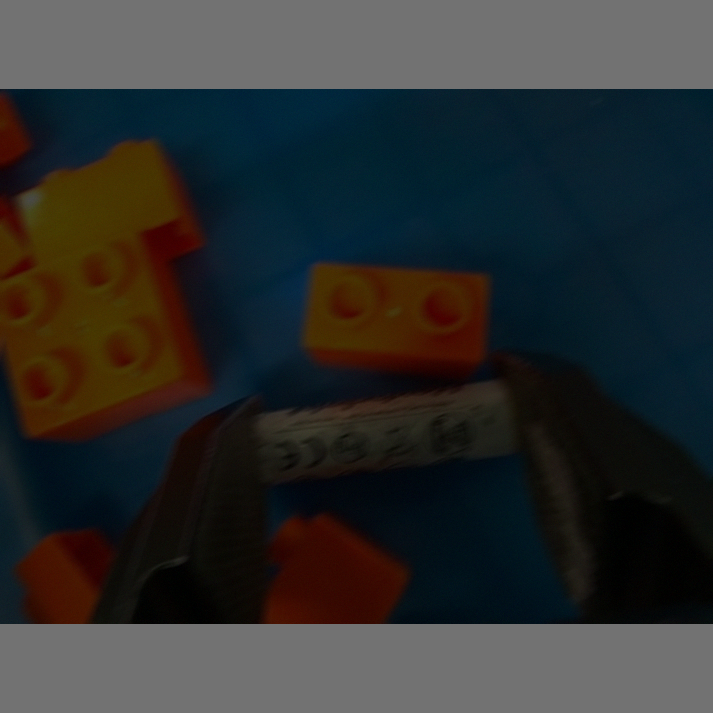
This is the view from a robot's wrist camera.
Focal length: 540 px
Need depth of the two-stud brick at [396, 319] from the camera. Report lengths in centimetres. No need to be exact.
10
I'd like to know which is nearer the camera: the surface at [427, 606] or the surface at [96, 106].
surface at [427, 606]
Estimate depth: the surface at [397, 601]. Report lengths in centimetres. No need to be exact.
10
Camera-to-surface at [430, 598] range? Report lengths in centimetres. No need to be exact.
10
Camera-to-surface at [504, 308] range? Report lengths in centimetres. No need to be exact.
11
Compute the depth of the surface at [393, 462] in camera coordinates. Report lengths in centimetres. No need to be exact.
10
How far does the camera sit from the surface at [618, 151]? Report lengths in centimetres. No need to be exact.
12
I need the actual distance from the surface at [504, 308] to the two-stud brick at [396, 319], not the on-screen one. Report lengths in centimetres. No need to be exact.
3
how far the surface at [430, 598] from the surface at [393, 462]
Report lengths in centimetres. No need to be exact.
3
